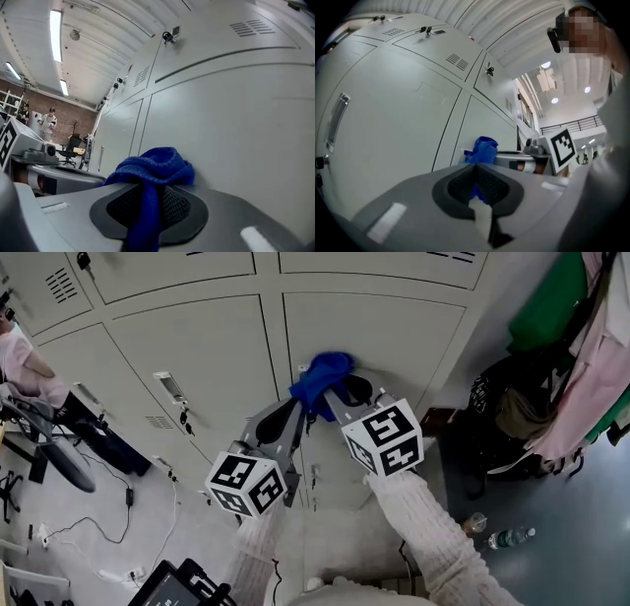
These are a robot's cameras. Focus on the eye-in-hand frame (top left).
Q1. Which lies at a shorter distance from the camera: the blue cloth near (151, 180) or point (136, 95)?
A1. The blue cloth near (151, 180) sits closer.

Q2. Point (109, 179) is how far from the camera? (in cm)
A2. That's 8.3 cm.

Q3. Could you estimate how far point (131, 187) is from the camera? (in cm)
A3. Close to 7.1 cm.

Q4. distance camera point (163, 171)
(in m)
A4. 0.082 m or so.

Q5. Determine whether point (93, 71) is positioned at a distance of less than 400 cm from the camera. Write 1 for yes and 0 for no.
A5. 1

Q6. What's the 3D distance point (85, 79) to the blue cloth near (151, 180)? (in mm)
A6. Around 3513 mm, point to point.

